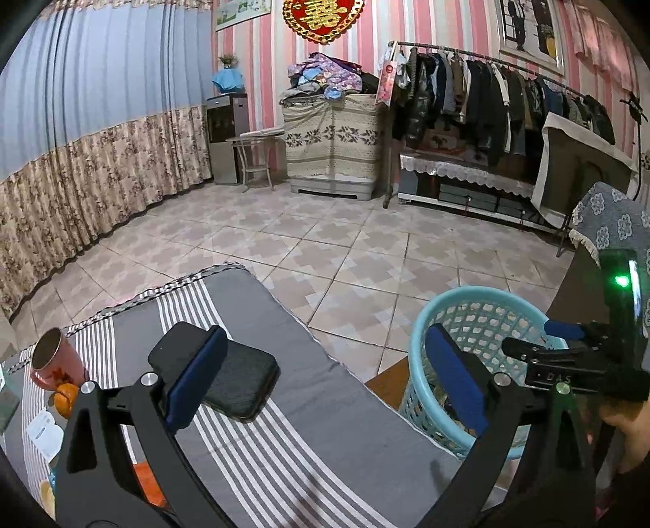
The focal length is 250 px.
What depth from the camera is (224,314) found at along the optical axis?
323mm

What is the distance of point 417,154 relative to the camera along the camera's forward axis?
180.5 cm

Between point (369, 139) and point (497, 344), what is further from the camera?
point (369, 139)

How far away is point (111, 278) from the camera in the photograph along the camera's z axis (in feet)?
3.809

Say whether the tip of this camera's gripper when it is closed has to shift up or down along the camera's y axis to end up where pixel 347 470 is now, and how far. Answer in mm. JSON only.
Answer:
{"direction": "down", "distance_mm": 147}

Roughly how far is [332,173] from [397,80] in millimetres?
926

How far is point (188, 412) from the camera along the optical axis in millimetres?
64

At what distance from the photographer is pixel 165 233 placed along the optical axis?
5.342ft

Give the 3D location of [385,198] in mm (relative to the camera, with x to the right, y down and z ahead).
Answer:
(497, -491, 1978)

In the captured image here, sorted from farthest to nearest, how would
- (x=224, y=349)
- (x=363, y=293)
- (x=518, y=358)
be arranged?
(x=363, y=293) > (x=518, y=358) > (x=224, y=349)

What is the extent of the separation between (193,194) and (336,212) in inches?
64.68

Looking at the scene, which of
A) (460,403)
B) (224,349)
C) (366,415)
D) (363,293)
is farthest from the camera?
(363,293)

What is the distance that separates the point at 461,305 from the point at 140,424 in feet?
1.245

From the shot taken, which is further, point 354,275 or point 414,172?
point 414,172

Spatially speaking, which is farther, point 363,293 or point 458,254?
point 458,254

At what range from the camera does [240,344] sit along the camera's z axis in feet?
0.855

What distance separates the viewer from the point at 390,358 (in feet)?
2.596

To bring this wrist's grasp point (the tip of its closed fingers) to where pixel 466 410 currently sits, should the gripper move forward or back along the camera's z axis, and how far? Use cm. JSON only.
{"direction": "back", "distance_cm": 6.5}

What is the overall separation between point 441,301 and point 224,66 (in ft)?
10.033

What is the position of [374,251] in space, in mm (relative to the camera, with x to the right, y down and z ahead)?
(274, -40, 1366)

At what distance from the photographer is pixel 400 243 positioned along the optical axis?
143.9cm

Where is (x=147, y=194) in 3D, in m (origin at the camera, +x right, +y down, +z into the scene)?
(-1.798, -0.646, 2.032)

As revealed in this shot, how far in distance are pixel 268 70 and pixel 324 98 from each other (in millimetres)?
1045

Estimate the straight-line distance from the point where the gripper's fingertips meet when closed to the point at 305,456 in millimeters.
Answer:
147

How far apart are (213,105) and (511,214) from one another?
3065 mm

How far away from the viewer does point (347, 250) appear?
1380 millimetres

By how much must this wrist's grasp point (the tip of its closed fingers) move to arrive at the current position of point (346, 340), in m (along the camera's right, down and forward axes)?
(0.080, 0.261, 0.740)
